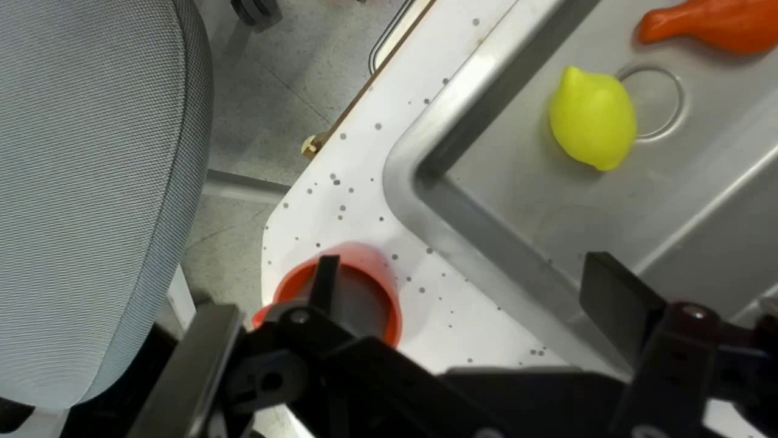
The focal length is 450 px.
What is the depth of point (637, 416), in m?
0.073
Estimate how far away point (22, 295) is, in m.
0.389
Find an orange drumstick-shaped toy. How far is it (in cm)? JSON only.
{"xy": [723, 27], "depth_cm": 22.0}
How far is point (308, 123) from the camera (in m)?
0.773
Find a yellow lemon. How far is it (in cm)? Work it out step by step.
Pixel: (592, 118)
Endpoints: (577, 160), (610, 76)
Size in pixels = sqrt((610 - 577)**2 + (160 - 76)**2) = 90 px
True size ~ 4.5 cm
Depth = focal length * true size / size in pixels = 450 * 4.5 / 90 = 22.5 cm
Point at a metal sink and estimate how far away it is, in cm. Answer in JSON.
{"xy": [407, 188], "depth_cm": 21.4}
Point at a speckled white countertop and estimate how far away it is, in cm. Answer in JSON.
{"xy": [358, 167], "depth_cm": 21.8}
